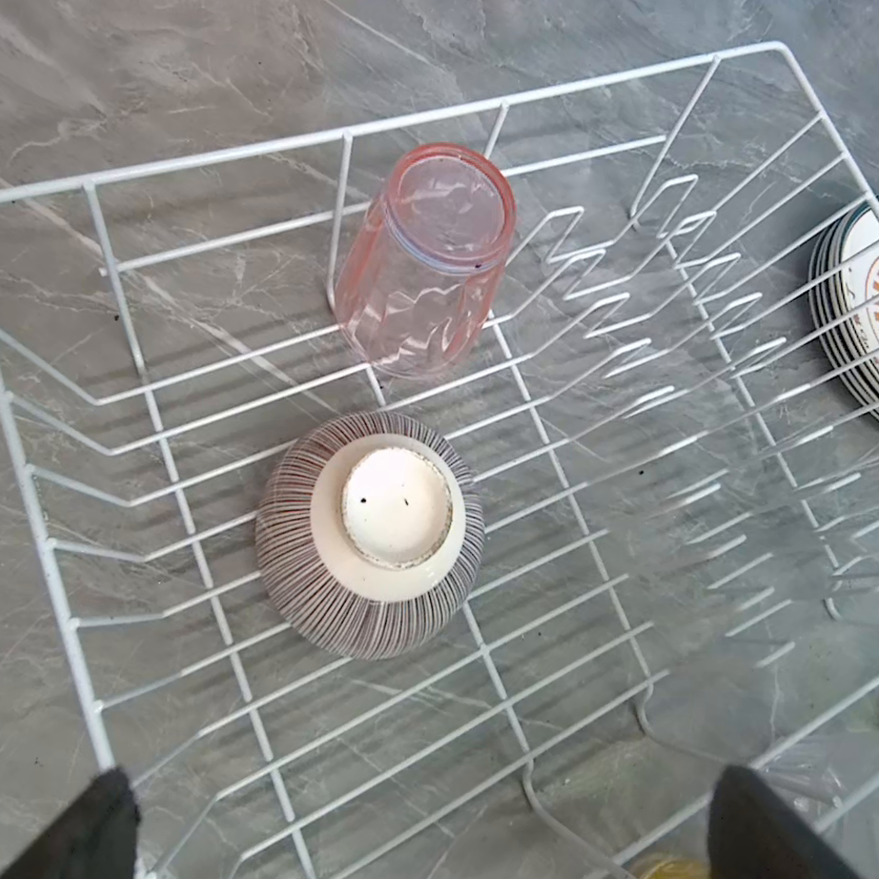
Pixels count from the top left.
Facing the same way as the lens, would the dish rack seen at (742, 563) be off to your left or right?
right
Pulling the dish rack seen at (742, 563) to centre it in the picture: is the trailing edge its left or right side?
right
